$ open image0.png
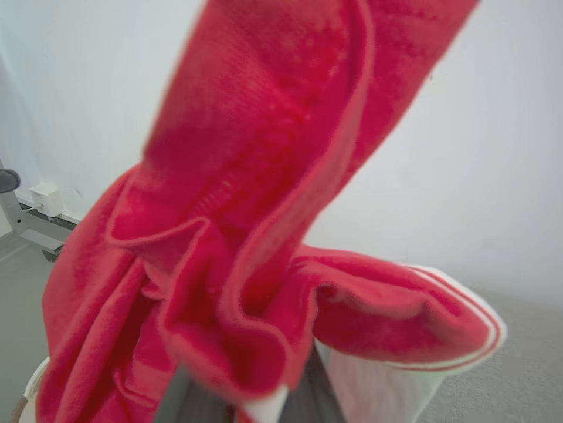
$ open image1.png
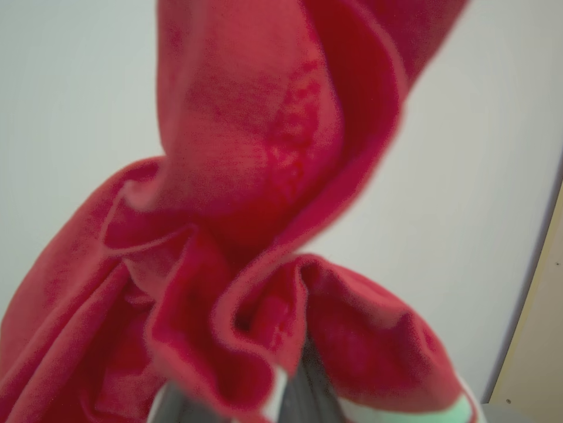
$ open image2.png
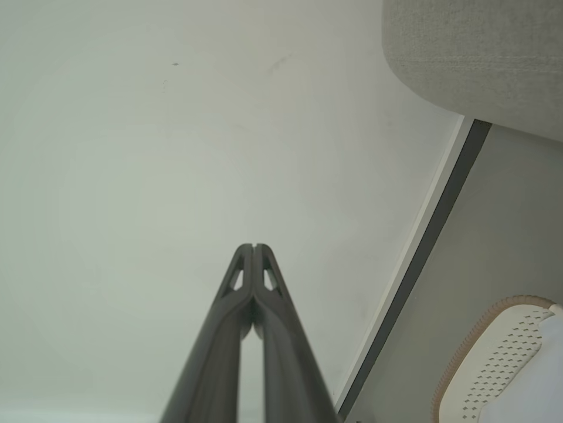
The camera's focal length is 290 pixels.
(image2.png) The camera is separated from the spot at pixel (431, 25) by twenty-seven centimetres.
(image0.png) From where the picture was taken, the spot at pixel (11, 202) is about seventy-six centimetres away.
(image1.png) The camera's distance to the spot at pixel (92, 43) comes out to twenty-four centimetres.
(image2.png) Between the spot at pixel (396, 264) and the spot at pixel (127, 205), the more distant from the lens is the spot at pixel (396, 264).
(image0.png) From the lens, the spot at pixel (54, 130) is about seventy-seven centimetres away.
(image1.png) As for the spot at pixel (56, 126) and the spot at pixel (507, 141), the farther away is the spot at pixel (507, 141).
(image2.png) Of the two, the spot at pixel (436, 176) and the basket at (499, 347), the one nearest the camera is the basket at (499, 347).
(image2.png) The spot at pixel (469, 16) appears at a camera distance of twenty-three centimetres.
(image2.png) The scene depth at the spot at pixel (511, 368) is forty-three centimetres.
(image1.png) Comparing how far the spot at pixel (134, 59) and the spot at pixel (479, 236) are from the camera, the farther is the spot at pixel (479, 236).
